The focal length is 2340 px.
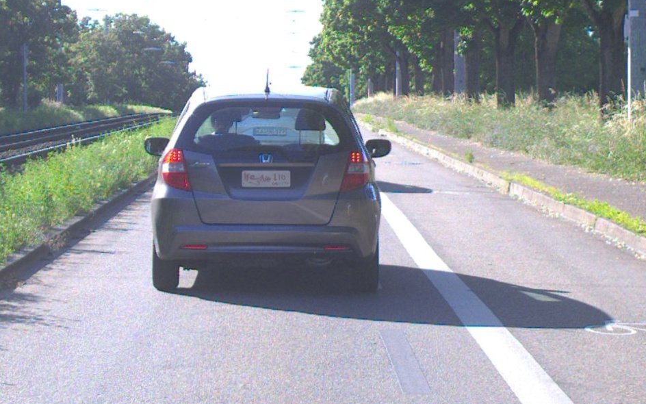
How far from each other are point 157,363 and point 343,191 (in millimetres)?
3495

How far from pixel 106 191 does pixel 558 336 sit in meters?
12.9

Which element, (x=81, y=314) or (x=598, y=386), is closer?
(x=598, y=386)

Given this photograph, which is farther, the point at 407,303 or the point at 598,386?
the point at 407,303

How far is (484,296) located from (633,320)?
1833mm

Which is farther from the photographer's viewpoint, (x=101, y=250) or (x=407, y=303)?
(x=101, y=250)

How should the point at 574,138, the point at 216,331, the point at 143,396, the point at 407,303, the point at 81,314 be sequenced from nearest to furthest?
the point at 143,396
the point at 216,331
the point at 81,314
the point at 407,303
the point at 574,138

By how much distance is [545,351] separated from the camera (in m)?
13.6

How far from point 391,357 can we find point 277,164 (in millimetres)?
3144

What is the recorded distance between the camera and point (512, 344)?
13.9 meters

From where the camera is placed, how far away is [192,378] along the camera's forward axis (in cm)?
1217

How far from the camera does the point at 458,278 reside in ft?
61.6

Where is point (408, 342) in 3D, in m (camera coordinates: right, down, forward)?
(0.51, 0.83, 14.04)

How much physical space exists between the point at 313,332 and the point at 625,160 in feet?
76.3

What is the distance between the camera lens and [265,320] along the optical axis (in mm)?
15257

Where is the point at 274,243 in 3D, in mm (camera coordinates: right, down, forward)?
(-327, 282, 16019)

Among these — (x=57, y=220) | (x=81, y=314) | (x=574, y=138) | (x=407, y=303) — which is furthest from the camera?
(x=574, y=138)

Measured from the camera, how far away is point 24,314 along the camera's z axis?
50.8 ft

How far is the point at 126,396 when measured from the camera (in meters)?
11.5

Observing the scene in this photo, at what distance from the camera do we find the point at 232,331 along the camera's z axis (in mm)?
14398

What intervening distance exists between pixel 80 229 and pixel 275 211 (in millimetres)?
6788

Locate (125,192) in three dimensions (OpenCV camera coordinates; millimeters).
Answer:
(-2413, -123, 28686)

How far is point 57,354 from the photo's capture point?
13.2 m
